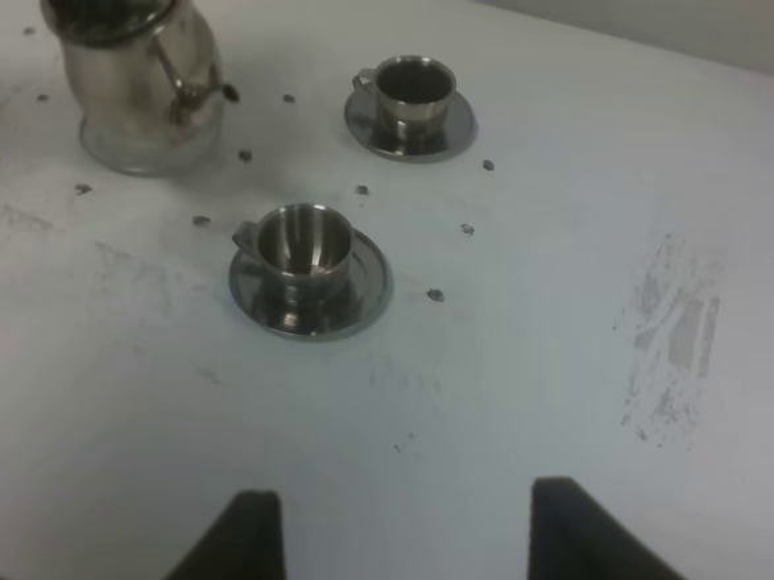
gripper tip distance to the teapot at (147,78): 0.403 meters.
